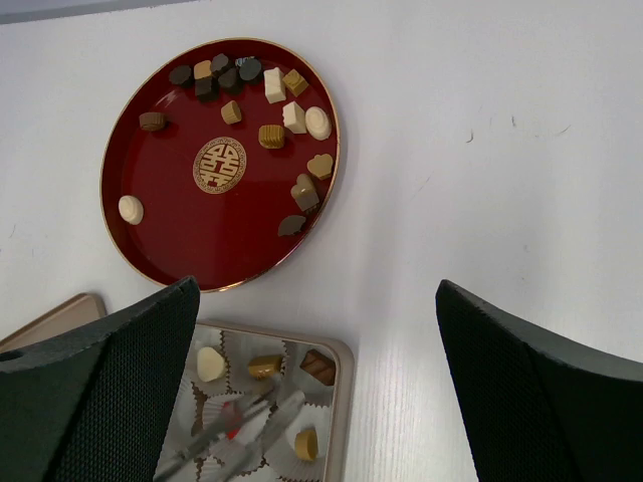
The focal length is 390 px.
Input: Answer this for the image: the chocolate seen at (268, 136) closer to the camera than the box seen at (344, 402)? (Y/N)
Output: N
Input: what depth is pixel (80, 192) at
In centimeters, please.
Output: Roughly 51.9 cm from the viewpoint.
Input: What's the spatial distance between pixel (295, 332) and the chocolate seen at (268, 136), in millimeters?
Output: 210 mm
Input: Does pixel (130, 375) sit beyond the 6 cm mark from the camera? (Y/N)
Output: Y
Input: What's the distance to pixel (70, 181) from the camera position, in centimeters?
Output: I'd estimate 52.8 cm.
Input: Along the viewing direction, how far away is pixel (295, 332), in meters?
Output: Roughly 0.395 m.
